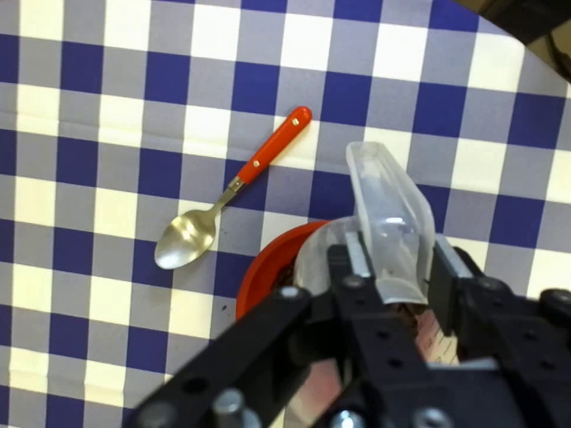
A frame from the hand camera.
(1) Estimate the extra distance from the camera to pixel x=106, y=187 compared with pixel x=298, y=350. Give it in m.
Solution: 0.319 m
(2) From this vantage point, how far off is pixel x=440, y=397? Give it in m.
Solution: 0.077 m
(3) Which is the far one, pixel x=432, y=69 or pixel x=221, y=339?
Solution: Pixel x=432, y=69
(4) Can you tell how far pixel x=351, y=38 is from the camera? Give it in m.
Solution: 0.385 m
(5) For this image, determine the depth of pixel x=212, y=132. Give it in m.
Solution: 0.415 m
